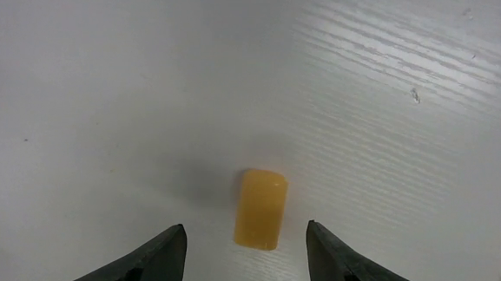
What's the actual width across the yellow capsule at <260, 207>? 23 millimeters
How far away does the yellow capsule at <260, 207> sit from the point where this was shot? 176 millimeters
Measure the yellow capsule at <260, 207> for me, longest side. 40 millimeters
